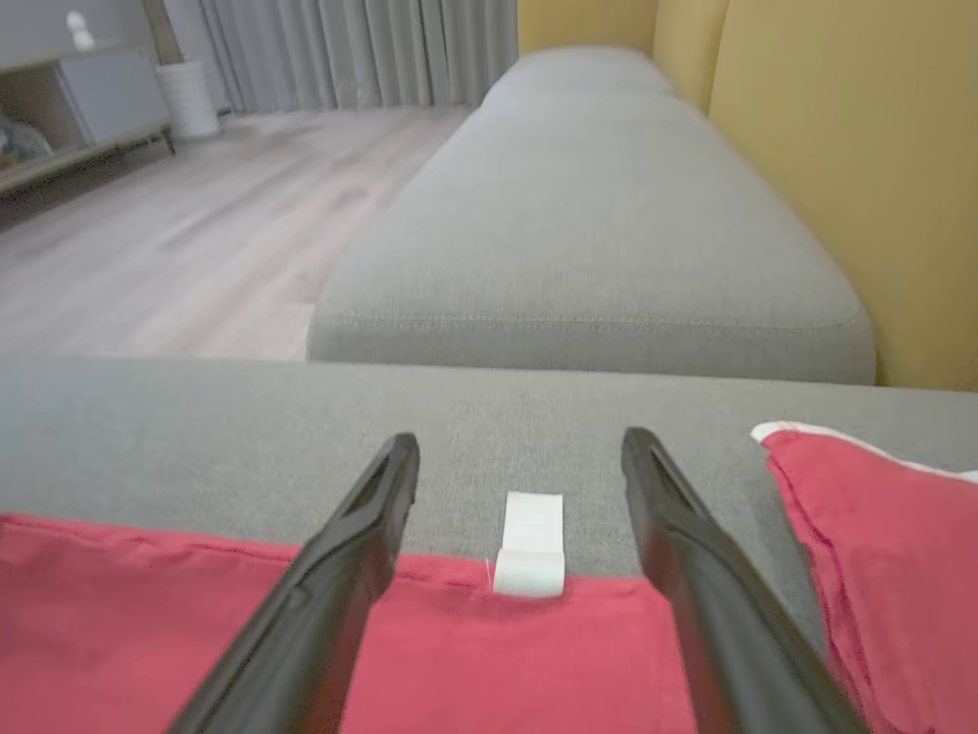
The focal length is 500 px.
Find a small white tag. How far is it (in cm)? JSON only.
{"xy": [533, 562], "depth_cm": 19.0}
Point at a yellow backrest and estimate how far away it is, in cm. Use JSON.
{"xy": [948, 123], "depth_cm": 40.3}
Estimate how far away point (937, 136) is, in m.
0.415
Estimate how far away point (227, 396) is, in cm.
31.9
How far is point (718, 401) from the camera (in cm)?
30.2
